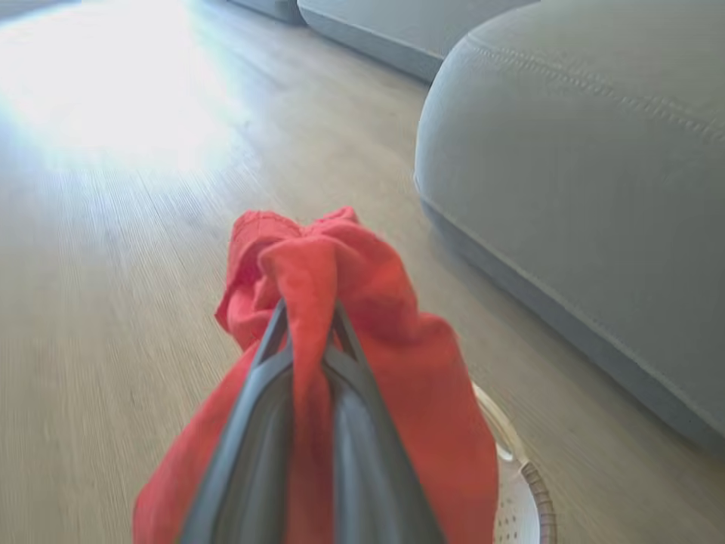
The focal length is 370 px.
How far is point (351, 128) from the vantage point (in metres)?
0.95

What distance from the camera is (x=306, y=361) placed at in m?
0.08

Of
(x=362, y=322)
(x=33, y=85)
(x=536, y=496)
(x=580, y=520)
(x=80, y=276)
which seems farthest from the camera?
(x=33, y=85)

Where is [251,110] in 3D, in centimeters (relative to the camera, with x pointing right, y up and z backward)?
(-31.6, 46.3, -101.9)

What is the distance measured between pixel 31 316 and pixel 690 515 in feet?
3.16

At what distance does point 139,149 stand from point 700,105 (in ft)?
3.46

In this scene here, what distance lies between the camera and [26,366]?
520 millimetres

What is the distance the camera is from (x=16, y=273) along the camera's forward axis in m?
0.64

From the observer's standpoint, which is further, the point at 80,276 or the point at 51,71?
the point at 51,71

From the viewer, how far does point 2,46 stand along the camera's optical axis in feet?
5.17

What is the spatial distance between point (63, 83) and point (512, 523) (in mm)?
1767

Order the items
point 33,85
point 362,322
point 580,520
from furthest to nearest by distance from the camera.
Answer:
point 33,85
point 580,520
point 362,322

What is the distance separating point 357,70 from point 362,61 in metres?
0.07

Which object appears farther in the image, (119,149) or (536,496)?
(119,149)

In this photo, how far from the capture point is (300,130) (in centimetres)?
94.5

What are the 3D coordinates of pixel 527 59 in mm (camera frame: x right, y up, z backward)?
(171, 221, -393)

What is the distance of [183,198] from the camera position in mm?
770

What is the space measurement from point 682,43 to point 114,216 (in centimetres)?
91.5

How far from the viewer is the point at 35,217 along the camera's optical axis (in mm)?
741

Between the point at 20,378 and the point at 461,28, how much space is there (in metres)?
1.10

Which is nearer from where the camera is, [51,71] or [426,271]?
[426,271]

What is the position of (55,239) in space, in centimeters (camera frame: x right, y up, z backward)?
(-63.6, 6.7, -69.4)

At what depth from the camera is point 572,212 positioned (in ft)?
1.30
